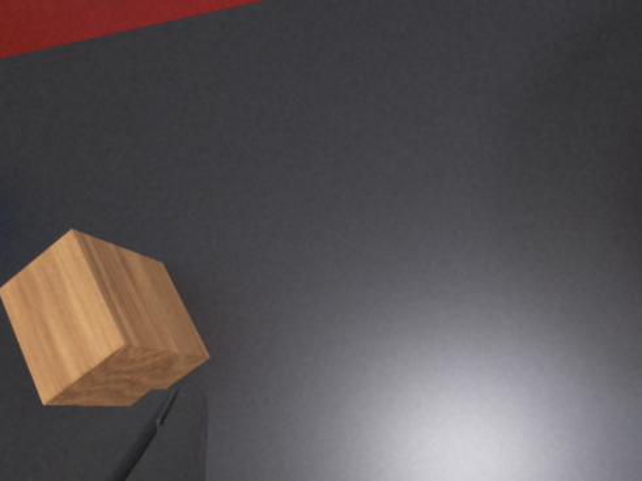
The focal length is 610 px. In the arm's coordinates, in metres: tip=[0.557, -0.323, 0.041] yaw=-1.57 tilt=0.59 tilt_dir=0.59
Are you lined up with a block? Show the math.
Block: pixel (100, 323)
Where the gripper would land: (296, 405)
Gap right in the image ≈ -0.048 m
Gap up in the image ≈ 0.026 m
Image right, in the arm's axes = (cos(yaw), sin(yaw)) = (cos(-1.57), sin(-1.57)) = (0.001, -1.000)
Image up, in the arm's axes = (-sin(yaw), cos(yaw)) = (1.000, 0.001)
Move = gap right × image right + gap up × image up = -0.048 × (0.001, -1.000) + 0.026 × (1.000, 0.001) = (0.026, 0.048) m
Goal = tip + move = (0.557, -0.323) + (0.026, 0.048) = (0.583, -0.275) m
Length of the move = √(0.026² + 0.048²) = 0.055 m
Lined up (within 0.02 m)? 0.055 ≥ 0.02, so no
